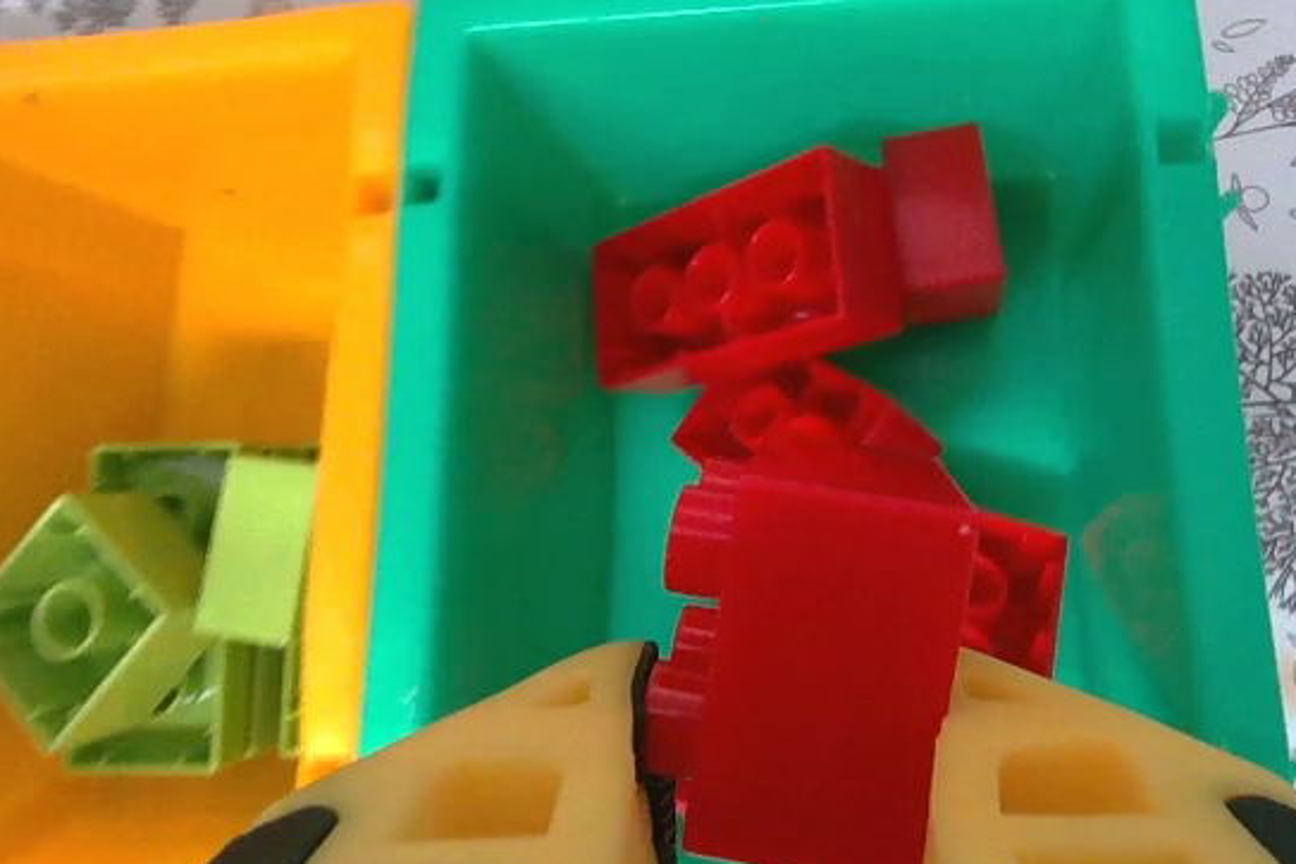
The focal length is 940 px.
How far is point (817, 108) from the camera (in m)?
0.17
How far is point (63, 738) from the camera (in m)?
0.16
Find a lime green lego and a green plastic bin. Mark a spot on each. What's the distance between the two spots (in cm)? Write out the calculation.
Lime green lego: at (99, 640), depth ≈ 16.1 cm
Green plastic bin: at (585, 101), depth ≈ 16.5 cm
Offset across the image ≈ 12.7 cm
Depth offset = 16.5 − 16.1 = 0.4 cm
Total distance = √(offset across the image² + depth offset²) = √(12.7² + 0.4²) = 12.7 cm
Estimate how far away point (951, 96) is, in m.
0.16
